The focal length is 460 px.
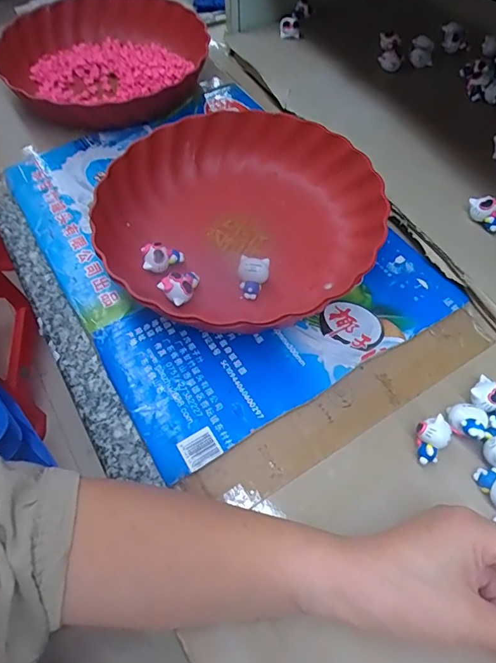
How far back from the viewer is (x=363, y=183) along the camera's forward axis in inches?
16.03

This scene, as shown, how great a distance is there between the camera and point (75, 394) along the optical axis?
0.365 metres

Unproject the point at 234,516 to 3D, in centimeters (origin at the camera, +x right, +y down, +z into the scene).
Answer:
(-0.8, 10.8, 27.1)

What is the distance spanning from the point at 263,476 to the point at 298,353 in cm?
10.1

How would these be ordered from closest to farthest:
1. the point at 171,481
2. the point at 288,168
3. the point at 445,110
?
1. the point at 171,481
2. the point at 288,168
3. the point at 445,110

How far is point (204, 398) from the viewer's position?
13.78 inches

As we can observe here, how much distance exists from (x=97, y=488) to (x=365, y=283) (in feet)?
0.887

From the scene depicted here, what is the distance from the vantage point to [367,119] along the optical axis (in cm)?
51.0

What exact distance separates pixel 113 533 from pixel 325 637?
0.449ft

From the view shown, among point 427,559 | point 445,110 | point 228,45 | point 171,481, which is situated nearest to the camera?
point 427,559

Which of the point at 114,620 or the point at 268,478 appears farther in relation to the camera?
the point at 268,478

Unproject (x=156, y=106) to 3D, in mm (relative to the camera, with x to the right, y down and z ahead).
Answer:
(-104, -258, 523)

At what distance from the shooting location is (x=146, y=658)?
1.267 feet

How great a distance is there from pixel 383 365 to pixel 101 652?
0.332 meters

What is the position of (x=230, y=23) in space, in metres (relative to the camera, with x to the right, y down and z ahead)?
(-0.024, -0.416, 0.616)

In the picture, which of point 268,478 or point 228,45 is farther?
point 228,45

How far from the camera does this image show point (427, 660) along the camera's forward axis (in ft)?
0.853

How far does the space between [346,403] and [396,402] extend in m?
0.039

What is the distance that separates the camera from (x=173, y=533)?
0.257 metres

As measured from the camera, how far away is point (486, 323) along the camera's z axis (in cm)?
38.7

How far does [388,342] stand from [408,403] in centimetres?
5.3

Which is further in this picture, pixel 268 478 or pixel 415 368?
pixel 415 368

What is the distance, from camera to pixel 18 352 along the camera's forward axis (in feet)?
3.557
